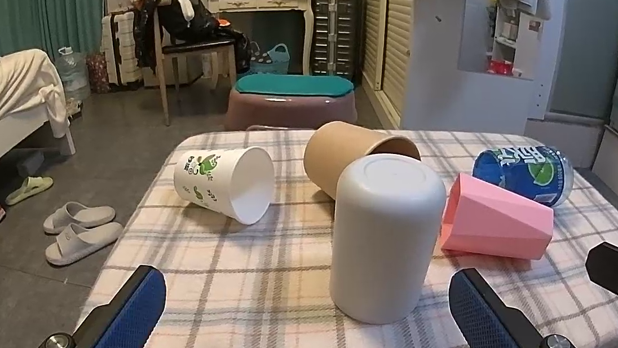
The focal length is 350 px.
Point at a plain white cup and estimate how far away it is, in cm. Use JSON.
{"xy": [389, 206], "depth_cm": 18.4}
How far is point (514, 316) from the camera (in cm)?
7.5
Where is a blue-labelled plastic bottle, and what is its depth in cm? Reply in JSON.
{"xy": [537, 173], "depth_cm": 29.9}
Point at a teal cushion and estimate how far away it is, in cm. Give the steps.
Pixel: (264, 84)
Opposite edges: (236, 83), (353, 87)
Size in pixels = sqrt((353 - 236)**2 + (87 - 83)**2) = 117 px
True size ~ 31.0 cm
Distance from the camera = focal length * true size / size in pixels = 350 * 31.0 / 117 = 92.7 cm
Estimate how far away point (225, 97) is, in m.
2.283
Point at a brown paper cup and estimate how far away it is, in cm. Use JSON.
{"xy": [339, 142], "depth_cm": 31.4}
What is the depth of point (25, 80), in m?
1.098
